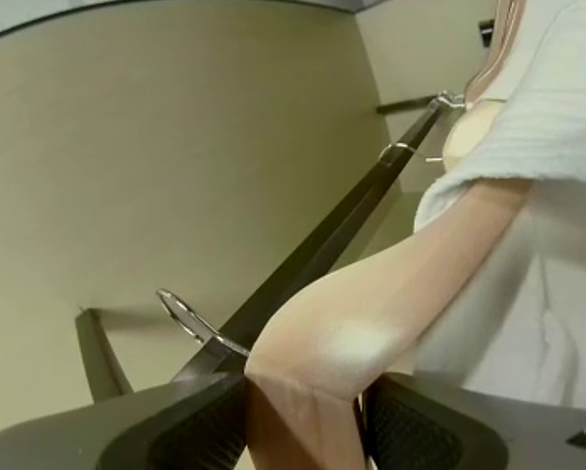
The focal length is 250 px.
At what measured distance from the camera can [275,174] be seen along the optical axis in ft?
1.30

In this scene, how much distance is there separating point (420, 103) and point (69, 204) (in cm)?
73.1

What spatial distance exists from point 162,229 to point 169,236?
0.037ft

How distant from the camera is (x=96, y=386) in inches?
4.26

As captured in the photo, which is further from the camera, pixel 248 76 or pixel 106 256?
pixel 248 76

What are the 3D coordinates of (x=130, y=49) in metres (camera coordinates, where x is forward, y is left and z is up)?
(0.227, 0.185, 0.211)

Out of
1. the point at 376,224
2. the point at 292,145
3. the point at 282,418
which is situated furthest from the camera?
the point at 376,224

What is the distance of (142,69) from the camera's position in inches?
9.48

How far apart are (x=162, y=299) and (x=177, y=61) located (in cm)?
28.8

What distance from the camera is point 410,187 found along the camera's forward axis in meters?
0.71

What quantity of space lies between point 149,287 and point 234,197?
0.522ft

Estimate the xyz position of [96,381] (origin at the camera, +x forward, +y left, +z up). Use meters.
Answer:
(0.112, 0.113, -0.082)

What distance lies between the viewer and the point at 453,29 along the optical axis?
43.5 centimetres

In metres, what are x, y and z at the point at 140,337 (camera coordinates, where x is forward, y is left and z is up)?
(0.260, 0.178, -0.118)

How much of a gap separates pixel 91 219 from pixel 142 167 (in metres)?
0.08

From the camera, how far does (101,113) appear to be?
0.718ft

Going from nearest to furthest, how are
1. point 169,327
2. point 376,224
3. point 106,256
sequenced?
point 106,256 < point 169,327 < point 376,224

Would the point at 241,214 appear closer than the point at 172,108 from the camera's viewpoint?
No

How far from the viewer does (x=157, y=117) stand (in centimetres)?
26.2

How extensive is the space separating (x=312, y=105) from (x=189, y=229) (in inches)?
12.59

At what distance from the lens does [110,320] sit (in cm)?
23.6

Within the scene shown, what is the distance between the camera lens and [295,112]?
41.8 cm

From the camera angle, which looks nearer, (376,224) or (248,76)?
(248,76)
